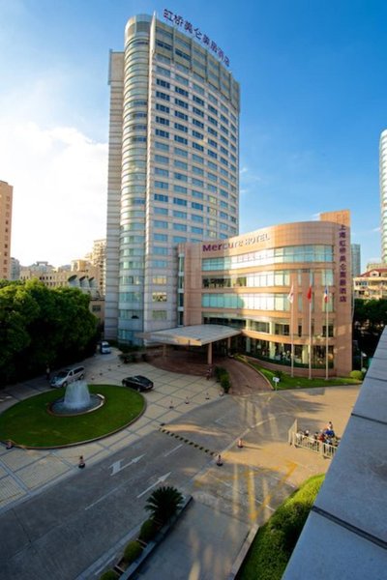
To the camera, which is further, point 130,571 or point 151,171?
point 151,171

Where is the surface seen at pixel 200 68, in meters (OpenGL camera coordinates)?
(1.63, 49.83, -63.56)

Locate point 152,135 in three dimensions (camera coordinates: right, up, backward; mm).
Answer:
(-8134, 30526, -56031)

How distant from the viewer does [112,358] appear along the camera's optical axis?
48406mm

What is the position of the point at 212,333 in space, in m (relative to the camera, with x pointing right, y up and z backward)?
(2.79, -6.37, -41.91)

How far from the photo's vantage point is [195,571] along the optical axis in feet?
36.9

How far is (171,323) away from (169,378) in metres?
20.9

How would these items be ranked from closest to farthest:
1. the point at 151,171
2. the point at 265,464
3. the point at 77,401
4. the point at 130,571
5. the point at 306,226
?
the point at 130,571
the point at 265,464
the point at 77,401
the point at 306,226
the point at 151,171

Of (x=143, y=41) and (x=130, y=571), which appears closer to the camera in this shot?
(x=130, y=571)

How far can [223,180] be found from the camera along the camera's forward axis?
68812mm

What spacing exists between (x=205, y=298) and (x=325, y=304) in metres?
21.6

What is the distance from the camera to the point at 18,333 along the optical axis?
27.5 meters

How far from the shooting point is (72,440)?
21.2 meters

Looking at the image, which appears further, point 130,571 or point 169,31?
point 169,31

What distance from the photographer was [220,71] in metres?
67.9

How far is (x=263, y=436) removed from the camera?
21938 millimetres

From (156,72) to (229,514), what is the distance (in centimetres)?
6999

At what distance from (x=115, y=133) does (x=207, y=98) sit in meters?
22.6

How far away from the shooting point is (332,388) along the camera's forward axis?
33250 millimetres

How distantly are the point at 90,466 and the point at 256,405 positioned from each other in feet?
53.5

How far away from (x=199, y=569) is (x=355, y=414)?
1091 cm

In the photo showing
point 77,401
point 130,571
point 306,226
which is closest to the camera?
point 130,571

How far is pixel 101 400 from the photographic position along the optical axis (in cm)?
2894
